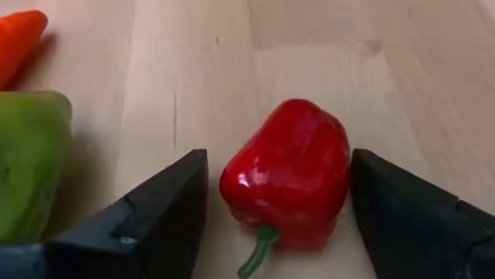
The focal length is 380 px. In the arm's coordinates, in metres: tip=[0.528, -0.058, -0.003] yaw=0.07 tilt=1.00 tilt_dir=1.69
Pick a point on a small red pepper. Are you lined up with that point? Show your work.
Small red pepper: pixel (286, 171)
Going straight down, the gripper lands at: (283, 166)
Offset right in the picture ≈ 0.000 m
Offset up in the picture ≈ -0.010 m
Picture right, in the arm's axes = (cos(yaw), sin(yaw)) = (cos(0.07), sin(0.07)) = (0.998, 0.070)
Picture up, in the arm's axes = (-sin(yaw), cos(yaw)) = (-0.070, 0.998)
Move = offset right × picture right + offset up × picture up = 0.000 × (0.998, 0.070) + (-0.010) × (-0.070, 0.998) = (0.001, -0.010) m
Target = tip + move = (0.528, -0.058) + (0.001, -0.010) = (0.529, -0.068) m
Length of the move = √(0.001² + (-0.010)²) = 0.010 m
Lined up (within 0.02 m)? 0.010 < 0.02, so yes
